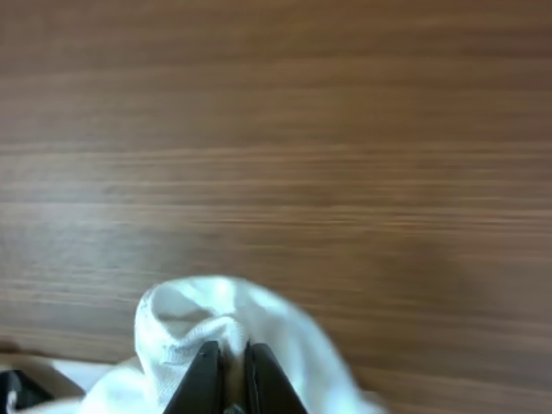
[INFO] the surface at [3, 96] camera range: 0.23 metres
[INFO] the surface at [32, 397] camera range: 0.19 metres
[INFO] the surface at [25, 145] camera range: 0.22 metres
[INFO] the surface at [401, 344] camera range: 0.18 metres
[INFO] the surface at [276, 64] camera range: 0.20 metres
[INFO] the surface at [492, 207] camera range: 0.18 metres
